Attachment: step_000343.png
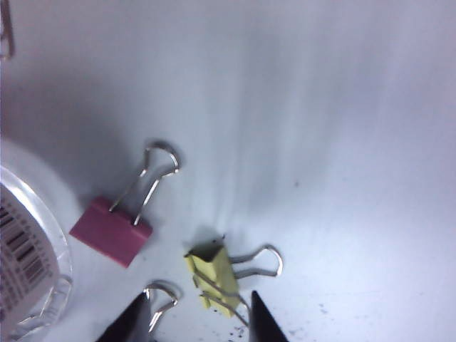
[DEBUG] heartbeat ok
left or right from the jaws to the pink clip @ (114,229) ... left
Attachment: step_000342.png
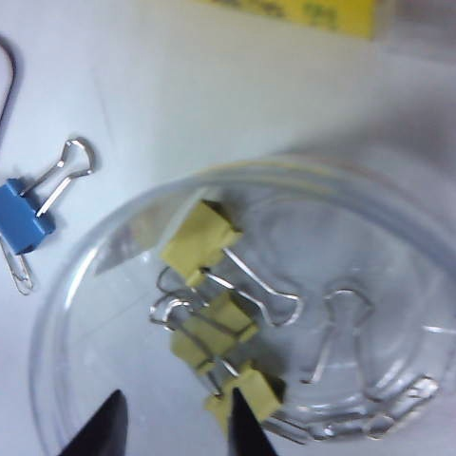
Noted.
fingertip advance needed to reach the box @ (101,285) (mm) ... 68
